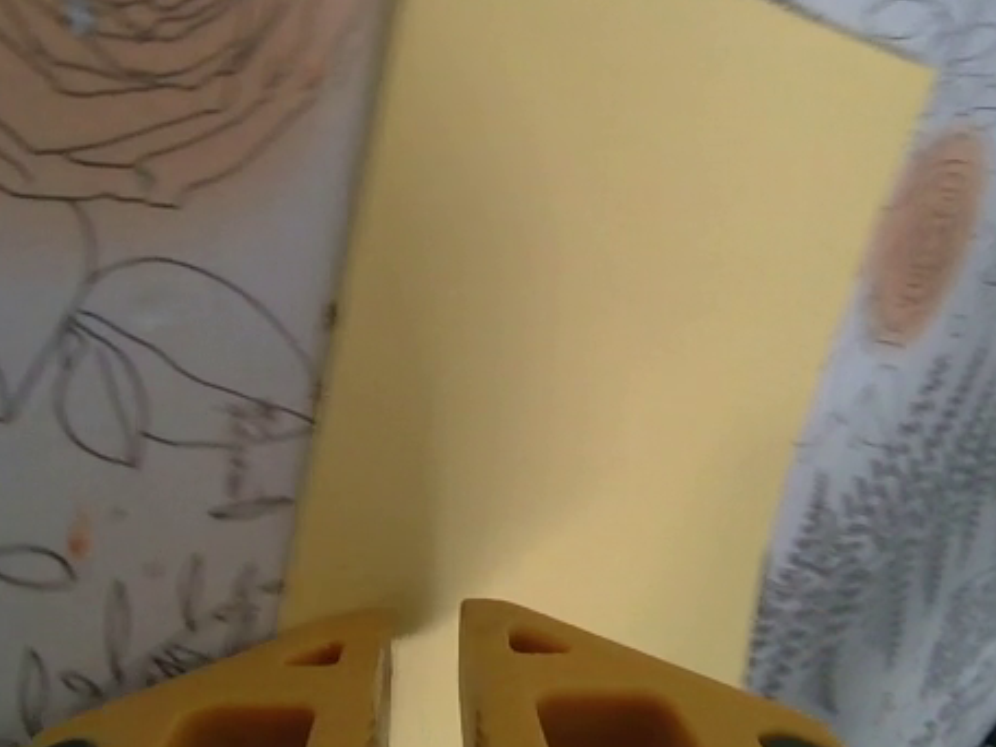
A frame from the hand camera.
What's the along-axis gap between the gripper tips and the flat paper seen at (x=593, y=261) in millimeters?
19 mm.
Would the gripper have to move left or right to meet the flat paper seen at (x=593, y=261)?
Right.
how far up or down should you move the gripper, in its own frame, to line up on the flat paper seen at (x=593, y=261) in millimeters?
38 mm up.
